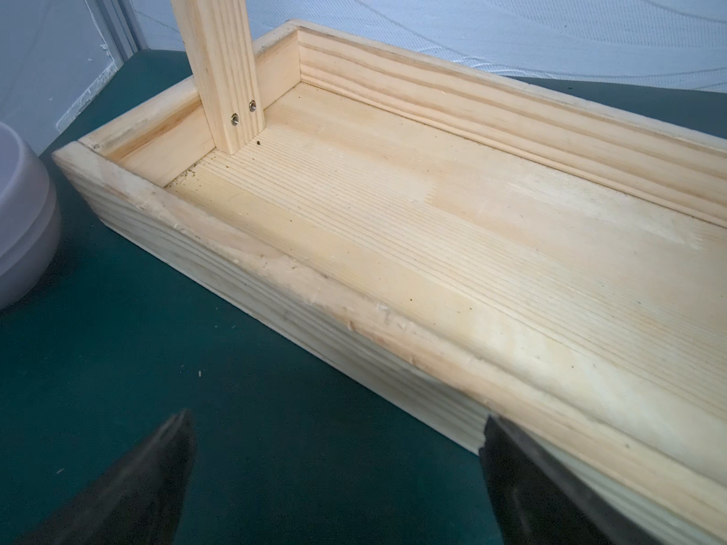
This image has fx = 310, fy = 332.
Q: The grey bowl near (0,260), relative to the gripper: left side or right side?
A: left
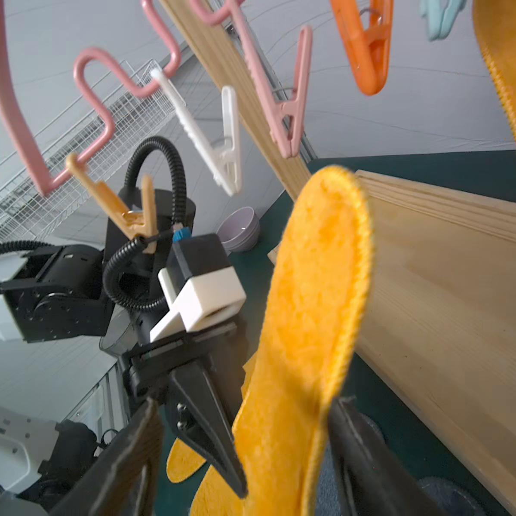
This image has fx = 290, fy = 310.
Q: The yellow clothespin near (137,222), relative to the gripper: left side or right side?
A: left
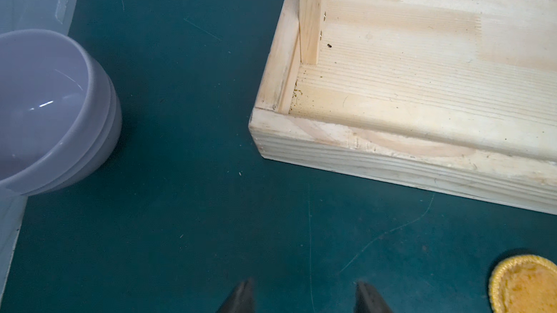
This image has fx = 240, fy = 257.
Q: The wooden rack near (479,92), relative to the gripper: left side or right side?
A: right
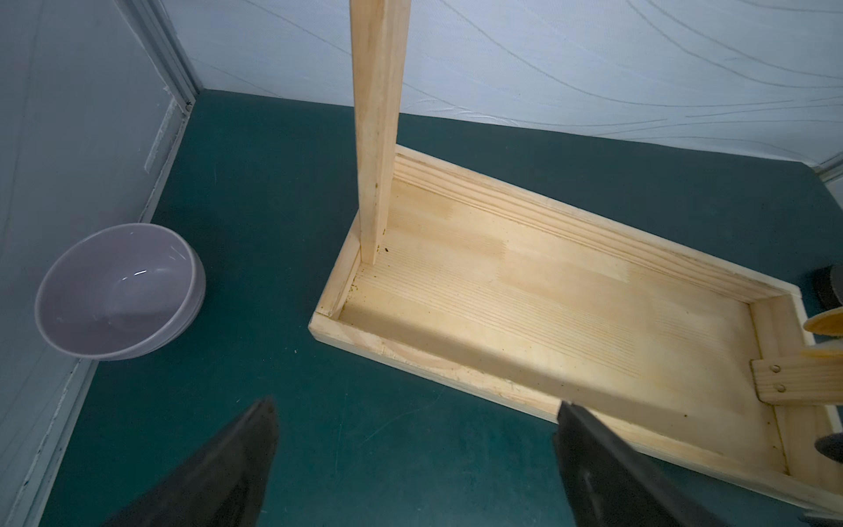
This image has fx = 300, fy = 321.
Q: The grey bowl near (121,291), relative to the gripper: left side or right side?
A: left
